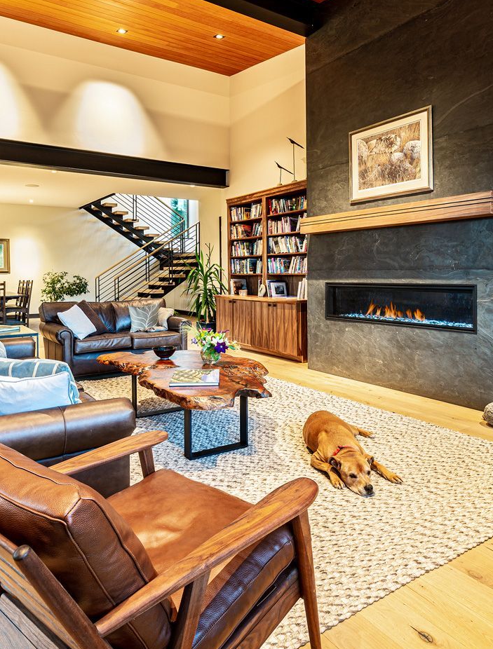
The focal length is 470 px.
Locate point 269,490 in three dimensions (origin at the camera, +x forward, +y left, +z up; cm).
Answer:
(253, -12, -86)

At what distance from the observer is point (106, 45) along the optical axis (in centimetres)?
606

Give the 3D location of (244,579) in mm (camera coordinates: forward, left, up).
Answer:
(1125, 6, -579)

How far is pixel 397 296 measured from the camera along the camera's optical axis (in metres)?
4.59

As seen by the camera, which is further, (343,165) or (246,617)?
(343,165)

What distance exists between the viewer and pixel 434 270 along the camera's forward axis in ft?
13.5

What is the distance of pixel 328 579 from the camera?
1.83 metres

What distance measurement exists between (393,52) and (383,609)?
4.39m

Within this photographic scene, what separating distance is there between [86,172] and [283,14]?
3308mm

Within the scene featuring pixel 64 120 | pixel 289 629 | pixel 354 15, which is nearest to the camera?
pixel 289 629

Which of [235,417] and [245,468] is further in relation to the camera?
[235,417]

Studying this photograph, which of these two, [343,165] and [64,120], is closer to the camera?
[343,165]

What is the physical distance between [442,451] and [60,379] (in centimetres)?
231

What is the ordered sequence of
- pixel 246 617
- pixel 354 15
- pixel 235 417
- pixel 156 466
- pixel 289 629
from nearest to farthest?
pixel 246 617, pixel 289 629, pixel 156 466, pixel 235 417, pixel 354 15

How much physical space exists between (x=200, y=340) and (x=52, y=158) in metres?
4.11

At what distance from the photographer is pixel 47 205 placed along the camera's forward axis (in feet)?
36.3

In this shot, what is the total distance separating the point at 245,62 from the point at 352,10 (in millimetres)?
2580

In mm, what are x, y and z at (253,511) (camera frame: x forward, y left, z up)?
(1145, -15, -436)

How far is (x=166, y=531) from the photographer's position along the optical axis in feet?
4.52

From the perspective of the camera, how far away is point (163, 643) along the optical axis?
952mm

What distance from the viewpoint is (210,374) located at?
124 inches

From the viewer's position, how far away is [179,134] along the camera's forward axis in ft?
23.4

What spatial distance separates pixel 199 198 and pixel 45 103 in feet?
11.9
